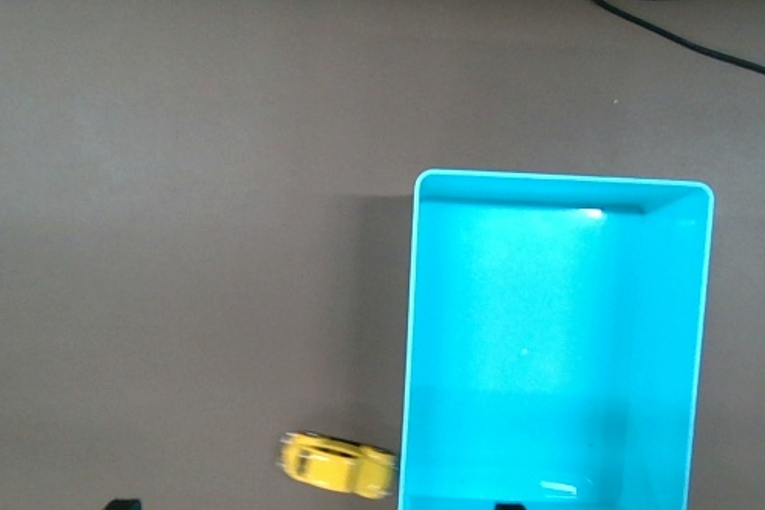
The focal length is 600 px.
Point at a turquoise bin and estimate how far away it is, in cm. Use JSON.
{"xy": [557, 295], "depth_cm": 58.3}
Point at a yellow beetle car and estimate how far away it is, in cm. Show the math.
Pixel: (337, 465)
Opposite edges: (331, 490), (343, 439)
Size in pixels = √((343 - 331)² + (490 - 439)²) = 52 px
Real size ≈ 4.9 cm
Depth = focal length · real size / size in pixels = 600 · 4.9 / 52 = 56.5 cm
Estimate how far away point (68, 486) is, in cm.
60.5
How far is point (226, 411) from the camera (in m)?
0.597
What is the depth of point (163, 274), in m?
0.587
